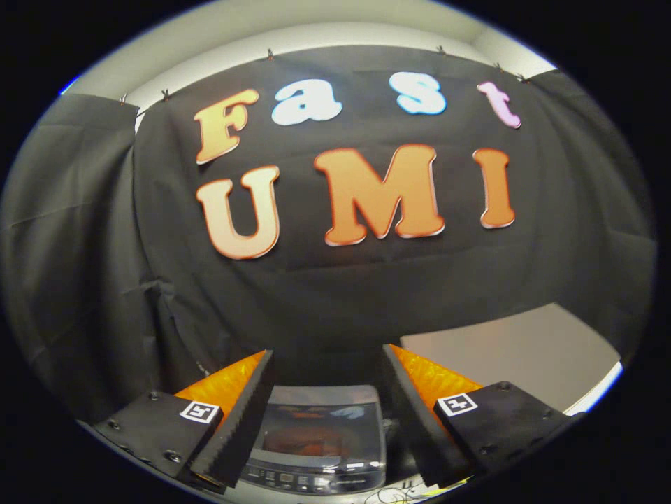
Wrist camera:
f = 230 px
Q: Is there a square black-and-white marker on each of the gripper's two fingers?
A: Yes, there is.
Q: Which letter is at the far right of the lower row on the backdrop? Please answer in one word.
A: I
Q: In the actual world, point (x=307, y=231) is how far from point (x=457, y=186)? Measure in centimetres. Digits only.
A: 49.1
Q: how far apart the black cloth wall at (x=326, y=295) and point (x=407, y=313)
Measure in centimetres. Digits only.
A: 27.7
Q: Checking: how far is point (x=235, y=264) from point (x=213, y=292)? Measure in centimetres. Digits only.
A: 18.1
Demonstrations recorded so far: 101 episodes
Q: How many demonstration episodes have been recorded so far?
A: 101 episodes
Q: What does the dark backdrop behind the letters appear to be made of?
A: Black fabric
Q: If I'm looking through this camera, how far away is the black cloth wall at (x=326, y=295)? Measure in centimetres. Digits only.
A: 70.7
